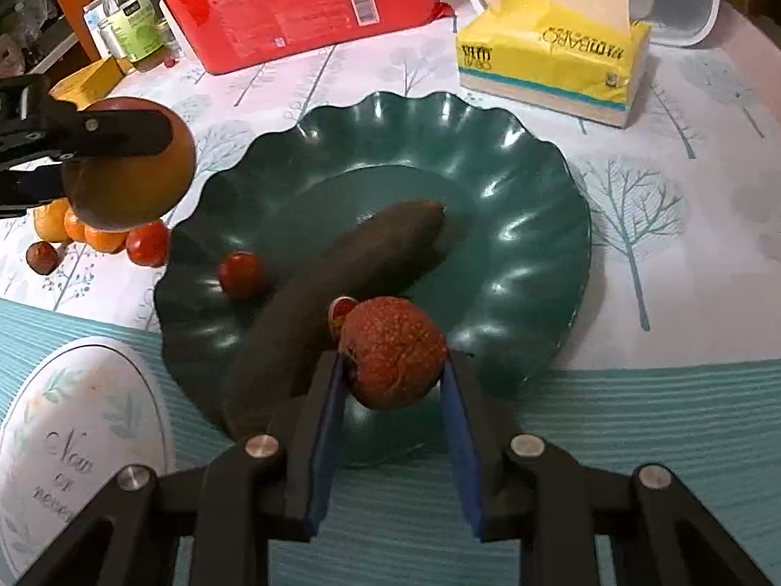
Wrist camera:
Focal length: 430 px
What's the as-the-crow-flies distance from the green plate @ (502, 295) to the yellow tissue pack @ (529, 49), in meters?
I'd say 0.177 m.
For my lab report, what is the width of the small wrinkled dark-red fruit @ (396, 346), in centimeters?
2.5 cm, roughly.
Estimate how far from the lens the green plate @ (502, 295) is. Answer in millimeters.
It's about 198 mm away.
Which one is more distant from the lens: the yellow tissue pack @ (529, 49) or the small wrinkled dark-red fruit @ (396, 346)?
The yellow tissue pack sits farther back.
